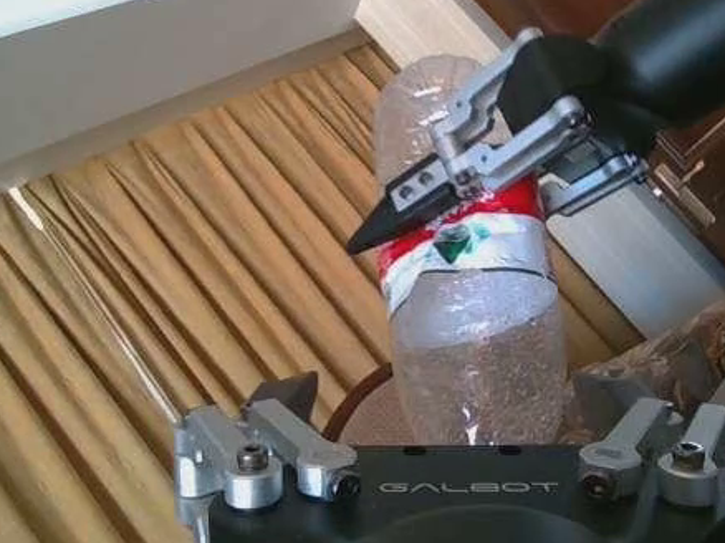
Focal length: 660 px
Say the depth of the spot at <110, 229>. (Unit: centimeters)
About 238.6 centimeters
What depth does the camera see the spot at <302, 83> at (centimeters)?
About 296.5 centimeters
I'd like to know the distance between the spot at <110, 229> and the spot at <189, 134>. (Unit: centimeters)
About 52.7 centimeters
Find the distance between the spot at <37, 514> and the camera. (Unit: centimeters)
About 193.6 centimeters
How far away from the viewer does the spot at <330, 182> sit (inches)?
About 109.1 inches
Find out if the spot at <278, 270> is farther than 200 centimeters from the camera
Yes
